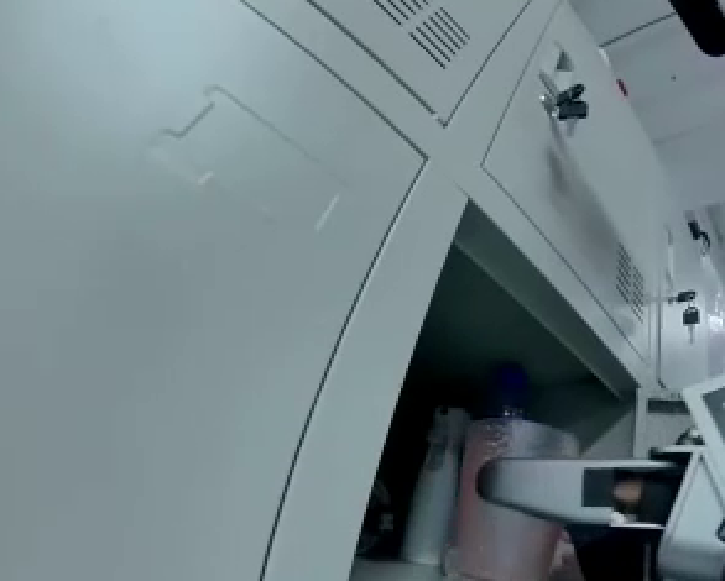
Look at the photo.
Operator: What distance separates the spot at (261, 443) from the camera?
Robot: In this image, the depth of the spot at (261, 443) is roughly 11.4 centimetres.
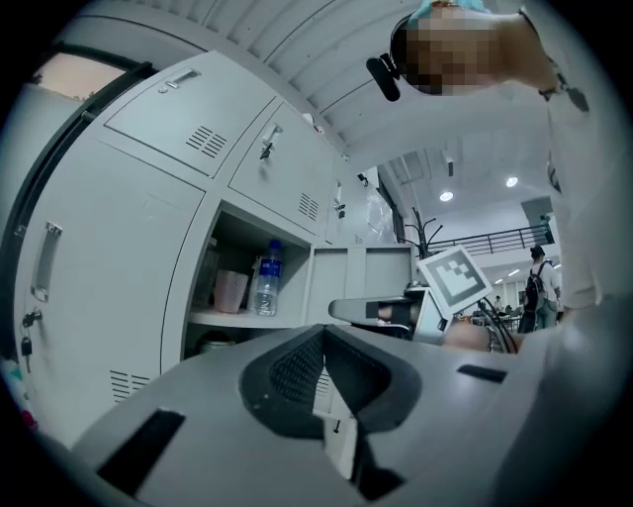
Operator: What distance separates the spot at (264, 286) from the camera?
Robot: In this image, the depth of the spot at (264, 286) is roughly 41.5 centimetres.
